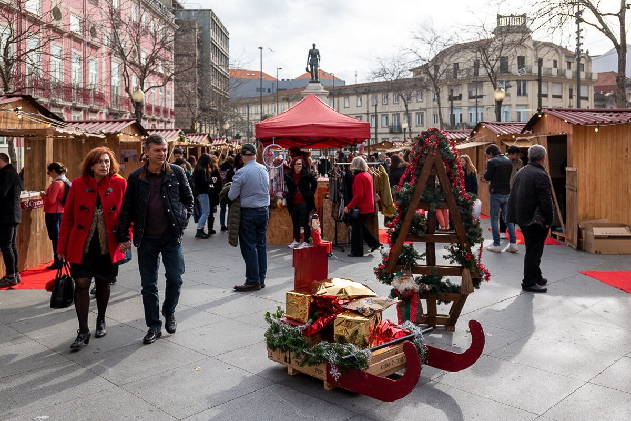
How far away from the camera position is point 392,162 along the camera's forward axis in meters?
14.5

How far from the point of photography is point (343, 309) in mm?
4441

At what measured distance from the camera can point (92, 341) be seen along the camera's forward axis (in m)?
5.53

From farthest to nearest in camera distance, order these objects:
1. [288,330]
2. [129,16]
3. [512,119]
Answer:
[512,119], [129,16], [288,330]

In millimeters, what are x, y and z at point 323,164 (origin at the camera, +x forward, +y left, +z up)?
(15961, -201, 1212)

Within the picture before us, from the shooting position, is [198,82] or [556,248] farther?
[198,82]

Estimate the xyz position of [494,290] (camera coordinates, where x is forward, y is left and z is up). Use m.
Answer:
(7.59, -2.24, -1.00)

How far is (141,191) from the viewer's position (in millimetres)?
5406

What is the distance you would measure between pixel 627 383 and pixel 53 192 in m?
7.47

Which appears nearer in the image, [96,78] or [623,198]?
[623,198]

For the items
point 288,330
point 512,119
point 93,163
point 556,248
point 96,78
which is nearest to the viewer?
point 288,330

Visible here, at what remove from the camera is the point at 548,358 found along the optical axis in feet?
16.5

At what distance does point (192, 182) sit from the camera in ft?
38.7

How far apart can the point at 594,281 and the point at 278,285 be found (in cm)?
427

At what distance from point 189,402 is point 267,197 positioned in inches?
150

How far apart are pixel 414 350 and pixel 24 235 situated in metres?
7.20

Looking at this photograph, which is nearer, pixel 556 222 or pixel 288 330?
pixel 288 330

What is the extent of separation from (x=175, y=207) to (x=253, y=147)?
229 cm

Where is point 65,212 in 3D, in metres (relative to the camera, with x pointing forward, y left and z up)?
(5.37, 2.21, -0.02)

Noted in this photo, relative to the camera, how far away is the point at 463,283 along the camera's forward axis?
5512mm

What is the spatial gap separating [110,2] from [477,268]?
27.8 m

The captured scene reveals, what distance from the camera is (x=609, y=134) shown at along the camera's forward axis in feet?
37.6

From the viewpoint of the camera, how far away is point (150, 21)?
1268 inches
